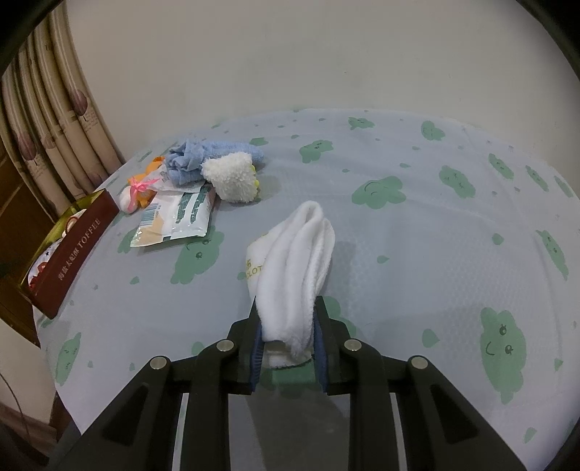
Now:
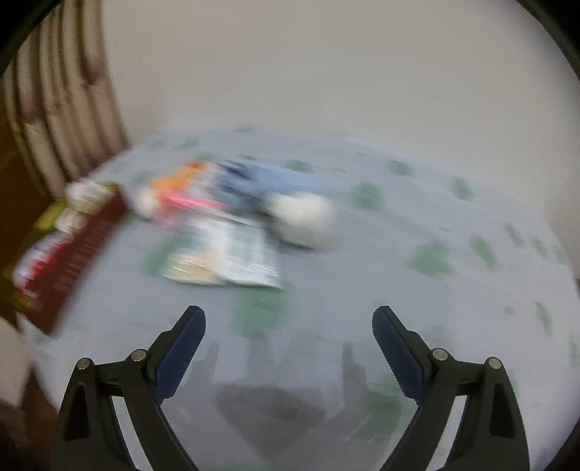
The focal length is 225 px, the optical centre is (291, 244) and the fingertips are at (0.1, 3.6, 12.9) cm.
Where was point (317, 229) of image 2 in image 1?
[245, 182]
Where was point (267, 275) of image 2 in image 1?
[199, 228]
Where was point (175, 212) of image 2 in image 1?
[144, 200]
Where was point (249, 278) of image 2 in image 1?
[183, 233]
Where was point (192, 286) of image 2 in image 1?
[148, 250]
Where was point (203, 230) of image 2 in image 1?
[155, 204]
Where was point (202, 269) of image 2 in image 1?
[150, 233]
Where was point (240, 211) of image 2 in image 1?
[185, 183]
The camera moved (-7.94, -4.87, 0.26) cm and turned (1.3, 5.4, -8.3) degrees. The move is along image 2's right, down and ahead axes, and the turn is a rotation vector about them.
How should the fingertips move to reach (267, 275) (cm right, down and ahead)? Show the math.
Match in image 1: (199, 228)
Lens distortion: too large to triangulate
Depth by eye ≈ 17.9 cm
Right of the camera = (x − centre x) × depth / focal length = (267 − 291) × 17.9 / 225 = -1.9 cm
Down from the camera = (y − centre y) × depth / focal length = (275 − 244) × 17.9 / 225 = 2.5 cm
Offset = (right, down, depth) − fingertips = (-1.9, 2.5, 17.9) − (0.1, 3.6, 12.9) = (-2.0, -1.1, 5.0) cm
Between the fingers? no
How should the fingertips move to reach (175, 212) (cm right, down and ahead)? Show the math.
Match in image 1: (144, 200)
Lens distortion: too large to triangulate
Depth by eye ≈ 23.7 cm
Right of the camera ≈ -13.6 cm
Down from the camera ≈ -3.8 cm
Offset = (right, down, depth) − fingertips = (-13.6, -3.8, 23.7) − (0.1, 3.6, 12.9) = (-13.7, -7.4, 10.8) cm
Between the fingers? no
